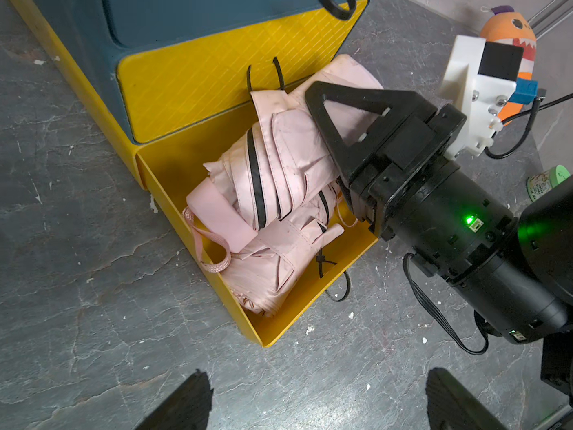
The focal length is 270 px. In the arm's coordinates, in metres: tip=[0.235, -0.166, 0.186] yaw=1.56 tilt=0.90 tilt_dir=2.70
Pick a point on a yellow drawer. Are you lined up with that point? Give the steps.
Yellow drawer: at (267, 335)
Going straight down, the gripper lands at: (229, 354)
Error right in the picture ≈ 0.016 m
Error up in the picture ≈ 0.015 m
Picture right, in the arm's axes = (cos(yaw), sin(yaw)) = (cos(1.56), sin(1.56)) = (0.011, 1.000)
Picture up, in the arm's axes = (-sin(yaw), cos(yaw)) = (-1.000, 0.011)
Move = error right × picture right + error up × picture up = 0.016 × (0.011, 1.000) + 0.015 × (-1.000, 0.011) = (-0.015, 0.016) m
Target = tip + move = (0.235, -0.166) + (-0.015, 0.016) = (0.220, -0.150) m
Length of the move = √((-0.015)² + 0.016²) = 0.022 m
Lined up (within 0.02 m)? 0.022 ≥ 0.02, so no
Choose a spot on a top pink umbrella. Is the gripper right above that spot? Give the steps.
Top pink umbrella: at (288, 147)
Going straight down, the gripper lands at: (229, 354)
Error right in the picture ≈ 0.005 m
Error up in the picture ≈ 0.125 m
Picture right, in the arm's axes = (cos(yaw), sin(yaw)) = (cos(1.56), sin(1.56)) = (0.011, 1.000)
Picture up, in the arm's axes = (-sin(yaw), cos(yaw)) = (-1.000, 0.011)
Move = error right × picture right + error up × picture up = 0.005 × (0.011, 1.000) + 0.125 × (-1.000, 0.011) = (-0.125, 0.006) m
Target = tip + move = (0.235, -0.166) + (-0.125, 0.006) = (0.110, -0.160) m
Length of the move = √((-0.125)² + 0.006²) = 0.125 m
Lined up (within 0.02 m)? 0.125 ≥ 0.02, so no
